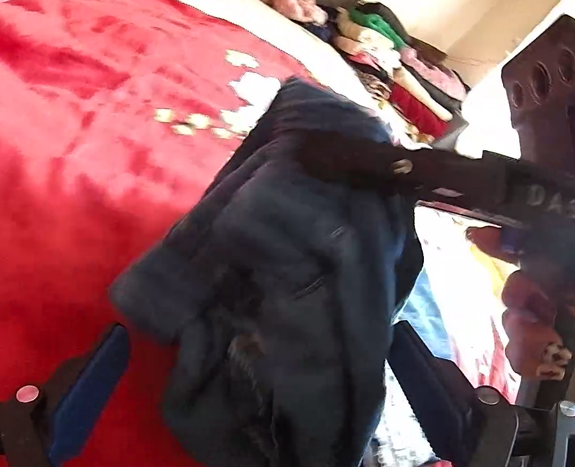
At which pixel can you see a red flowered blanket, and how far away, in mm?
[16, 196], 118 mm

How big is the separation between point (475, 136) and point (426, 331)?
6.826 feet

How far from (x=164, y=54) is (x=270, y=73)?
17.0 cm

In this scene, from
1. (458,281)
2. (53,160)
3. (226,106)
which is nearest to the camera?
(53,160)

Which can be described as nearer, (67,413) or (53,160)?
(67,413)

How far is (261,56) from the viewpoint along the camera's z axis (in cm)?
47.9

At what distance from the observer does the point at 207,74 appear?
1.018ft

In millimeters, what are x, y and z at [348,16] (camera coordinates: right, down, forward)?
(418, -1364, 1741)

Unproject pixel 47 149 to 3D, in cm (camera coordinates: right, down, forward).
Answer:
(-13.3, -4.8, 14.5)

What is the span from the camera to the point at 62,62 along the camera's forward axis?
0.193 m

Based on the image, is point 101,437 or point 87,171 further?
point 87,171

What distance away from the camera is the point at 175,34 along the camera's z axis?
29.1 cm

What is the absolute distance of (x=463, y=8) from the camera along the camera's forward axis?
6.435 ft

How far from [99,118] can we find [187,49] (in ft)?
0.519

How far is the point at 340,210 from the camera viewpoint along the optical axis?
0.343 feet

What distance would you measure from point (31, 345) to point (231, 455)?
0.299 ft

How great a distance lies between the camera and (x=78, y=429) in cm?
6.3

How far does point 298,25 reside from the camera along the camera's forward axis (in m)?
1.441
